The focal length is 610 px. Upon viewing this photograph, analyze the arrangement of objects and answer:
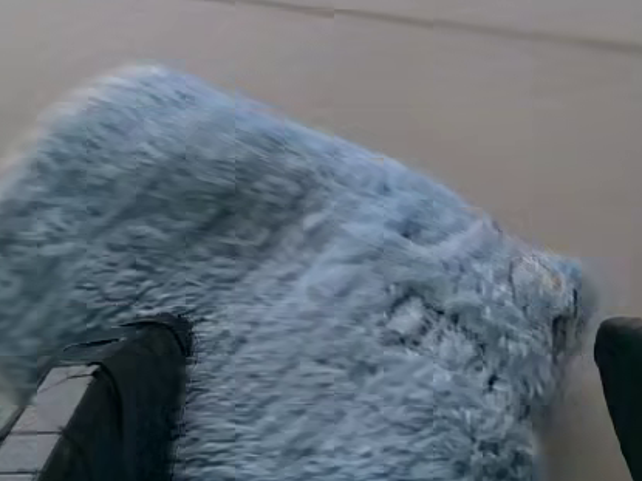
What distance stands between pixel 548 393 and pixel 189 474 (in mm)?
52

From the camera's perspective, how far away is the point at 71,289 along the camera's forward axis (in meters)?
0.107

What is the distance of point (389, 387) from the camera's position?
8.8 centimetres

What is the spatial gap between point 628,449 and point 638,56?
124 millimetres

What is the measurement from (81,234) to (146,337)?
0.107 ft

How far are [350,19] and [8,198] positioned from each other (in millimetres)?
122

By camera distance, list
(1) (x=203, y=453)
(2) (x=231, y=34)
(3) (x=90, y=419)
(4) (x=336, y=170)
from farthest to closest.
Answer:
(2) (x=231, y=34) → (4) (x=336, y=170) → (1) (x=203, y=453) → (3) (x=90, y=419)

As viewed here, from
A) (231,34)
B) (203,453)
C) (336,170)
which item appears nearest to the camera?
(203,453)

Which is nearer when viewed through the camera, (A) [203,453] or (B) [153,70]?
(A) [203,453]

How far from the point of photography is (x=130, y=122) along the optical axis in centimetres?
11.7

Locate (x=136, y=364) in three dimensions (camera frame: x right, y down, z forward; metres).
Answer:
(-0.024, 0.016, 0.081)

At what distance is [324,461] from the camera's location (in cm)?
8.3

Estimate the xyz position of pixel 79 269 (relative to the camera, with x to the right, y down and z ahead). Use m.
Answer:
(-0.042, 0.005, 0.108)

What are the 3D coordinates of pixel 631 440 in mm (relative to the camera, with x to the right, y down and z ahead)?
(42, 27, 81)

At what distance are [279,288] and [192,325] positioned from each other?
0.051 feet

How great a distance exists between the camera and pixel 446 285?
0.095 m

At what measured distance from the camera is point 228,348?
0.098 metres

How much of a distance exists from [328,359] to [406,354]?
0.012m

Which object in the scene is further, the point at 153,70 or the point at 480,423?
the point at 153,70

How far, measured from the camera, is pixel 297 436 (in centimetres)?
8.7

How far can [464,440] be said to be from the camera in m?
0.081

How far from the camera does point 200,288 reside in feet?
0.347
